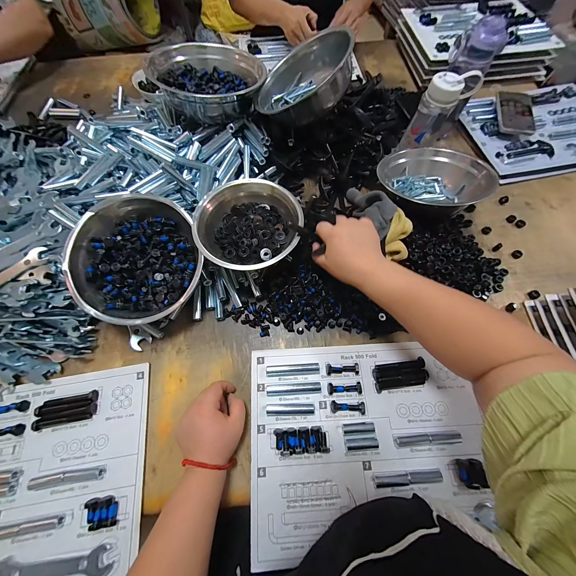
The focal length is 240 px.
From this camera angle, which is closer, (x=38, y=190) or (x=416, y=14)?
(x=38, y=190)

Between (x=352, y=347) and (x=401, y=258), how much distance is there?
0.574 feet

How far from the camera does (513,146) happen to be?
1.975 feet

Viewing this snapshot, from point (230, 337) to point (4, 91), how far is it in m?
1.063

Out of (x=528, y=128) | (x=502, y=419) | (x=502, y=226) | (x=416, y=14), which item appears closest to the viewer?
(x=502, y=419)

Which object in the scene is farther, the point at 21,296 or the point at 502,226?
the point at 502,226

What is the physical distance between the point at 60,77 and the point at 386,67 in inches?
41.33

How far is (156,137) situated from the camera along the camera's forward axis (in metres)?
0.514

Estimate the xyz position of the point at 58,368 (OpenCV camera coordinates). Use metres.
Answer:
(-0.398, 0.139, 0.420)

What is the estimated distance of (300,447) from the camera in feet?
1.186

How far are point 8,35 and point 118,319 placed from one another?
98.3cm

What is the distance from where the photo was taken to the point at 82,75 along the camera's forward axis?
782 mm

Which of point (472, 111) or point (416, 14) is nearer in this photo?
point (472, 111)

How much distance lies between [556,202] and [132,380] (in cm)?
97.1

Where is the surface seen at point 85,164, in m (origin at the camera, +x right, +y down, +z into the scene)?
(-0.422, -0.257, 0.506)

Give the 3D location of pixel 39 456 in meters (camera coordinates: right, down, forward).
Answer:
(-0.374, 0.254, 0.365)

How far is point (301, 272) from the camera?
0.458m

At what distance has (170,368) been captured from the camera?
42.0 cm

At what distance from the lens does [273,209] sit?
1.554 feet

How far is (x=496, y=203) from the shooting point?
55.8 cm

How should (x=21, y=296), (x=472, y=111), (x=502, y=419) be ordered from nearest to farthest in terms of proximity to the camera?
(x=502, y=419)
(x=21, y=296)
(x=472, y=111)

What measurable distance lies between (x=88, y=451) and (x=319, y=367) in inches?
14.84

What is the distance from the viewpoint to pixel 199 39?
78.27 inches
